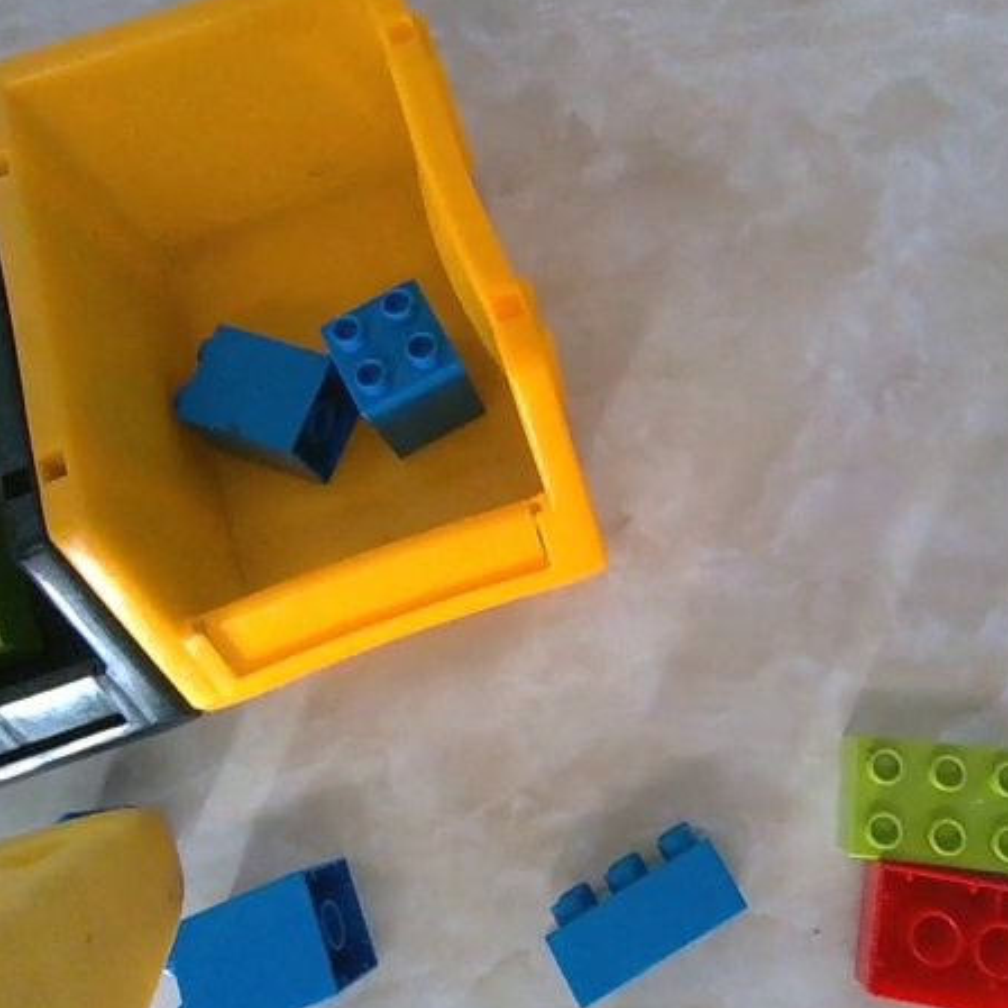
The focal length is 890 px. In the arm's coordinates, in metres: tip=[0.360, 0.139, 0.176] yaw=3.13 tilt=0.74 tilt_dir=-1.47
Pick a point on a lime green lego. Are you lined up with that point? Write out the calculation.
Lime green lego: at (950, 804)
Where the gripper would land if lowered vertically: (668, 804)
Offset right in the picture ~ 0.074 m
Offset up in the picture ~ 0.000 m
Picture right, in the arm's axes = (cos(yaw), sin(yaw)) = (cos(3.13), sin(3.13)) = (-1.000, 0.012)
Picture up, in the arm's axes = (-sin(yaw), cos(yaw)) = (-0.012, -1.000)
Move = offset right * picture right + offset up * picture up = 0.074 * (-1.000, 0.012) + 0.000 * (-0.012, -1.000) = (-0.074, 0.001) m
New position = tip + move = (0.360, 0.139) + (-0.074, 0.001) = (0.286, 0.140) m
Distance to move = sqrt((-0.074)**2 + 0.001**2) = 0.074 m
Lined up (within 0.02 m)? 0.074 >= 0.02, so no
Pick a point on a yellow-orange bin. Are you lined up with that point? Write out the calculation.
Yellow-orange bin: at (241, 158)
Where the gripper would land if lowered vertically: (668, 804)
Offset right in the picture ~ -0.133 m
Offset up in the picture ~ 0.199 m
Picture right, in the arm's axes = (cos(yaw), sin(yaw)) = (cos(3.13), sin(3.13)) = (-1.000, 0.012)
Picture up, in the arm's axes = (-sin(yaw), cos(yaw)) = (-0.012, -1.000)
Move = offset right * picture right + offset up * picture up = -0.133 * (-1.000, 0.012) + 0.199 * (-0.012, -1.000) = (0.131, -0.201) m
New position = tip + move = (0.360, 0.139) + (0.131, -0.201) = (0.491, -0.062) m
Distance to move = sqrt(0.131**2 + (-0.201)**2) = 0.240 m
Lined up (within 0.02 m)? 0.240 >= 0.02, so no
